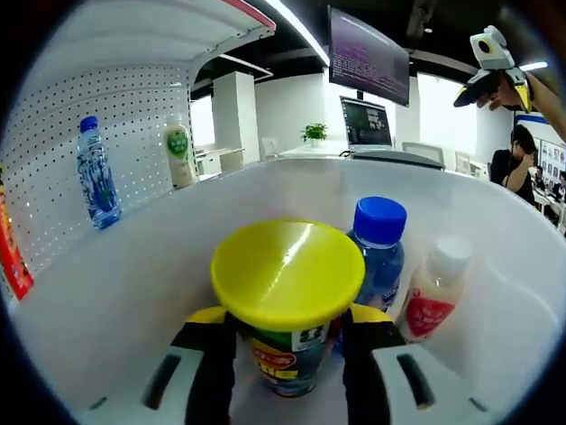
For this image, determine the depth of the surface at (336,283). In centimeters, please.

6.7

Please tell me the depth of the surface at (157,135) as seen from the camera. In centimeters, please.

37.9

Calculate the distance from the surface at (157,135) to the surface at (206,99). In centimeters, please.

504.4

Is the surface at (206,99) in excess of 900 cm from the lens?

no

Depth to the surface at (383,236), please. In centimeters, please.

11.7

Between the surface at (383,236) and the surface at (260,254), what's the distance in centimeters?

8.6

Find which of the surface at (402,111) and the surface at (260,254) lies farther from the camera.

surface at (402,111)

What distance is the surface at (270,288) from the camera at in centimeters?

6.6

